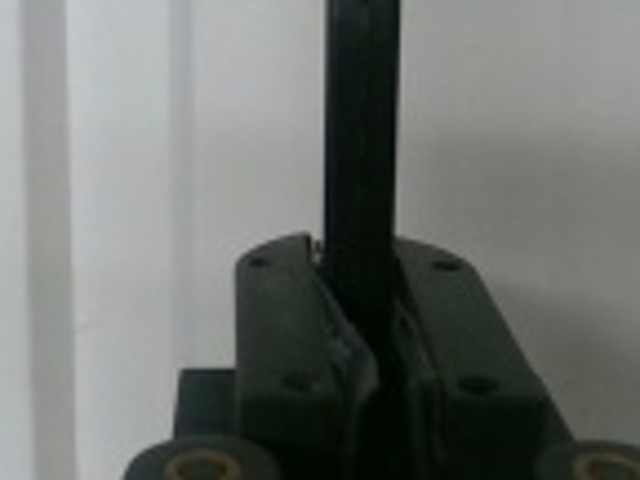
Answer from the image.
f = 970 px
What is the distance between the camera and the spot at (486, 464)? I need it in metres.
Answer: 0.073
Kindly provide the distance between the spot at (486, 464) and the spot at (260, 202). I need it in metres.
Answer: 0.074
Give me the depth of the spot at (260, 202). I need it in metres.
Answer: 0.140
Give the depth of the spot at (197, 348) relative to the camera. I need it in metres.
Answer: 0.153
